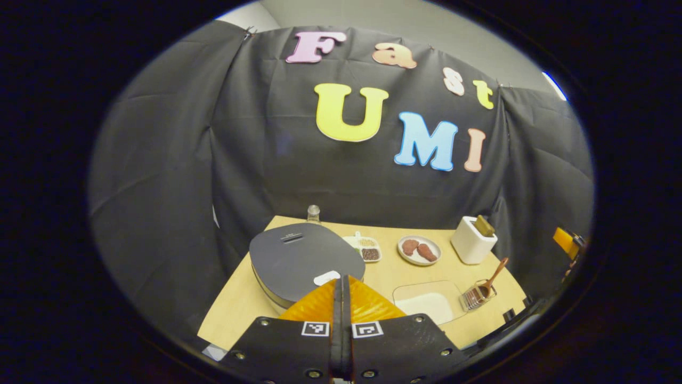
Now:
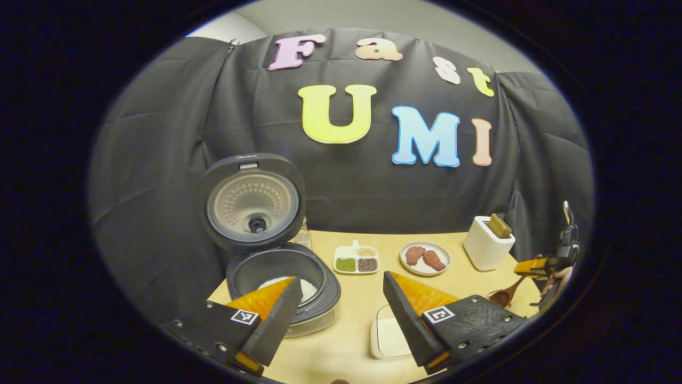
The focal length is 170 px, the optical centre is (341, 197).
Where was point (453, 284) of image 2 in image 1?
[443, 274]
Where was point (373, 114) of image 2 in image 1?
[382, 117]
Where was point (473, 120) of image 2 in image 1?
[469, 130]
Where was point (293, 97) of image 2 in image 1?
[309, 93]
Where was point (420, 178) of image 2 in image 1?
[416, 179]
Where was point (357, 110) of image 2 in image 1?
[369, 111]
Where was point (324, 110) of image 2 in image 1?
[338, 108]
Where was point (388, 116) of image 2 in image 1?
[395, 119]
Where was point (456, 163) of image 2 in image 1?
[449, 167]
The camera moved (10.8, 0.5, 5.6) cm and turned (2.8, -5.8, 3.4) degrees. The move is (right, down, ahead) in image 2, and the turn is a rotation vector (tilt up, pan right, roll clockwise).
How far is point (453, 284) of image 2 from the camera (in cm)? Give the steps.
Match in image 1: (443, 274)
Lens distortion: too large to triangulate
Estimated depth ≈ 43.4 cm
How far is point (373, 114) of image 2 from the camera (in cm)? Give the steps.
Match in image 1: (382, 117)
Lens distortion: too large to triangulate
Estimated depth ≈ 68.7 cm
